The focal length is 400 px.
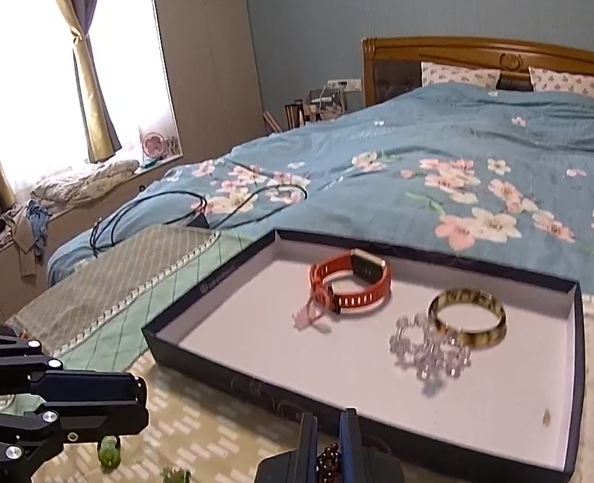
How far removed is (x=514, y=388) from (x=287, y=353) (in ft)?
0.532

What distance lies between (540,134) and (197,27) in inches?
87.29

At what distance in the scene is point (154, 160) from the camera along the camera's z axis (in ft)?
8.208

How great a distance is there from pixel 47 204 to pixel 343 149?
5.637ft

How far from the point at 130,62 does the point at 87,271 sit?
2460mm

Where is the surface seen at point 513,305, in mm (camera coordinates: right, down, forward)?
(178, 46, 289)

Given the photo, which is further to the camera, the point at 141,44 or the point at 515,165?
the point at 141,44

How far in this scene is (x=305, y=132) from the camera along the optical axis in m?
1.477

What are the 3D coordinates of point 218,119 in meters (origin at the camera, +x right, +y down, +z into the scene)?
(-0.560, -0.891, 2.729)

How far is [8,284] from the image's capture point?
5.461ft

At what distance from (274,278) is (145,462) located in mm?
215

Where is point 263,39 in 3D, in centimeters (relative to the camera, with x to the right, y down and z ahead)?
(-27.6, -157.4, 276.1)

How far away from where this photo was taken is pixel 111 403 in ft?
0.520

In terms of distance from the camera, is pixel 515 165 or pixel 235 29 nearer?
pixel 515 165

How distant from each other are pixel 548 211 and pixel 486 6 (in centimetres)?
180.1

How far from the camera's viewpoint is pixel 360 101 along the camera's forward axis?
2518mm

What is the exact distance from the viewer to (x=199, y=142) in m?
2.635

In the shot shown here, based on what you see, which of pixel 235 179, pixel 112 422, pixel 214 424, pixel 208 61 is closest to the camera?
pixel 112 422

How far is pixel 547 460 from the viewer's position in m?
0.160

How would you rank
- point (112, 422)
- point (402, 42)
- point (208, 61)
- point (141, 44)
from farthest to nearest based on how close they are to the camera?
point (208, 61), point (141, 44), point (402, 42), point (112, 422)

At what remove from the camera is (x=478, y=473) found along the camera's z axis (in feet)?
0.506

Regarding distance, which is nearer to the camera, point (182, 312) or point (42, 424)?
point (42, 424)

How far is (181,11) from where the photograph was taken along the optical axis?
7.438ft
